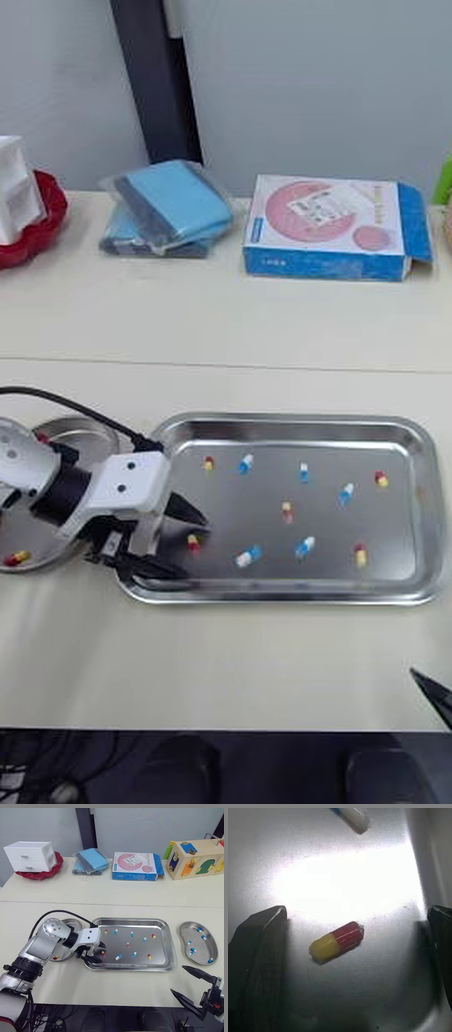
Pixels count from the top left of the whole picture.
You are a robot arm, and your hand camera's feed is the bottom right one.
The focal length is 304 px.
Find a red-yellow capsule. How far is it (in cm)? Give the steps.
Position in the image: (337, 941)
Endpoints: (310, 956), (364, 929)
Size in the image = sqrt((364 - 310)^2 + (956 - 929)^2) = 60 px
Physical size ≈ 2.0 cm
Depth = focal length * physical size / size in the image = 304 * 2.0 / 60 = 10.1 cm
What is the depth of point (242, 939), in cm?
7.5
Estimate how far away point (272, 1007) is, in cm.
8.3
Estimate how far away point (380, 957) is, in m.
0.108
